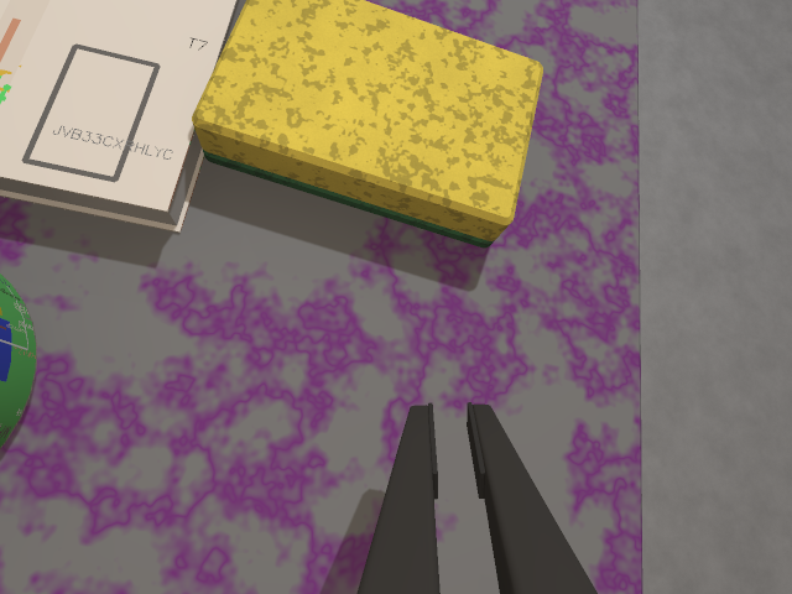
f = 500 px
**Before grasping the sponge, does the gripper need to go left?
A: Yes
B: No**
A

**How far does point x=369, y=76 sit from the gripper fingertips?
A: 70mm
B: 121mm**
B

**Should the end effector go left or right so it's aligned with point x=604, y=425?
A: right
B: left**
A

**Homework: in the wrist camera image, how far above or below the gripper axis is the sponge?
A: down by 78mm
B: up by 78mm**
B

**Point x=510, y=74: offset from the fingertips, in the hand frame?
A: right by 26mm, then down by 90mm, then forward by 90mm
B: left by 26mm, then up by 90mm, then forward by 90mm
C: left by 26mm, then down by 90mm, then forward by 90mm
D: right by 26mm, then up by 90mm, then forward by 90mm**
D

